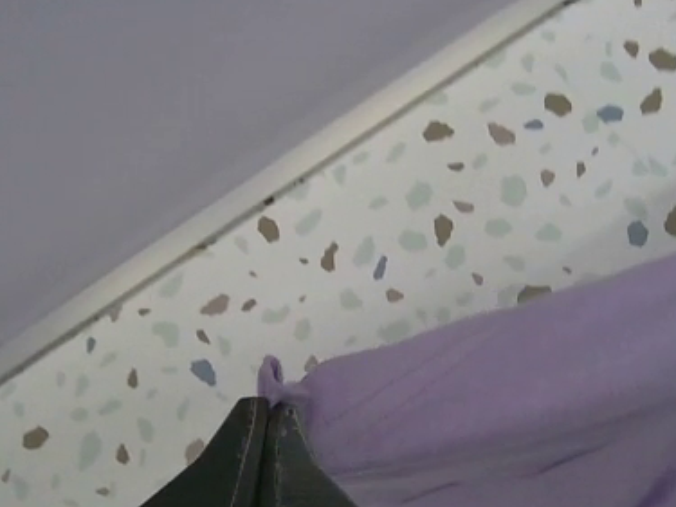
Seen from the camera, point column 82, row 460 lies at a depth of 43.8 centimeters.
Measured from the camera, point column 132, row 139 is 40.5 centimeters away.
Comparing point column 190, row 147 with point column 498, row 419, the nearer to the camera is point column 498, row 419.
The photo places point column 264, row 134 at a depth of 47.5 centimeters.
